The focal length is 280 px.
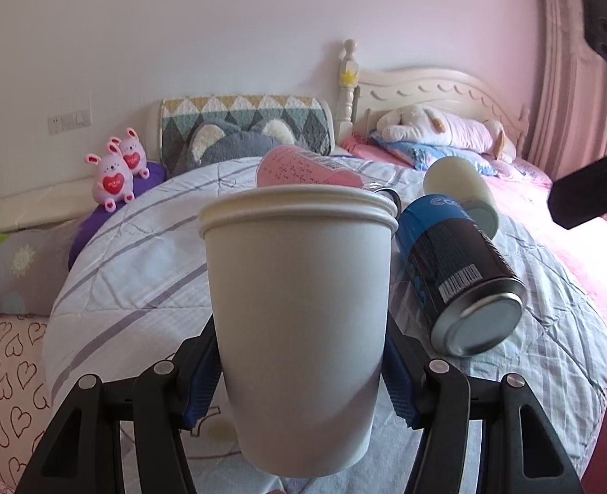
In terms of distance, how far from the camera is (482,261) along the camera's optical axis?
12.9cm

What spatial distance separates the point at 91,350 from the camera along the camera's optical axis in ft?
0.39

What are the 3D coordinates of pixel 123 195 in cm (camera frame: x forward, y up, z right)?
(58.0, 12.7, -44.8)

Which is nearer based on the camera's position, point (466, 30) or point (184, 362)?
point (184, 362)

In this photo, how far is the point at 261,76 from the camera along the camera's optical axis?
41.68 inches

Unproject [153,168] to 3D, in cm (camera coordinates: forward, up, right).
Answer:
(81.5, 26.3, -50.6)

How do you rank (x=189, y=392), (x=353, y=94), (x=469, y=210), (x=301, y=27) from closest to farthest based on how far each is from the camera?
(x=189, y=392)
(x=469, y=210)
(x=301, y=27)
(x=353, y=94)

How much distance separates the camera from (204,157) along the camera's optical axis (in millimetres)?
856

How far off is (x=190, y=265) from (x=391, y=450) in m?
0.18

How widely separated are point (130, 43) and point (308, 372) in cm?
137.4

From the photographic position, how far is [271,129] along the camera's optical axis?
3.035ft

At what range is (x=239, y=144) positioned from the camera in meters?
0.87

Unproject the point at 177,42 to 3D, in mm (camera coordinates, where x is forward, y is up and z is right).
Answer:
(856, 872, -537)

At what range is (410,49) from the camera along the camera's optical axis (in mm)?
1135

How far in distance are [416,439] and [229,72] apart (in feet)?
4.26

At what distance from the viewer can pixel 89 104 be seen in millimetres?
849

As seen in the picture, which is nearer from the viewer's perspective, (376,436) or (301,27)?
(376,436)

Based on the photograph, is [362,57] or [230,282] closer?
[230,282]

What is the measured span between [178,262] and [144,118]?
1.15 m

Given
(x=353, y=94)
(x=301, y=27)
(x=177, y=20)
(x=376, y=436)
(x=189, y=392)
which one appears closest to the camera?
(x=189, y=392)

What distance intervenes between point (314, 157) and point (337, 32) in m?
1.23

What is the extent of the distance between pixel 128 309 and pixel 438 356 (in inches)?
7.71

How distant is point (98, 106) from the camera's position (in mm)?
873
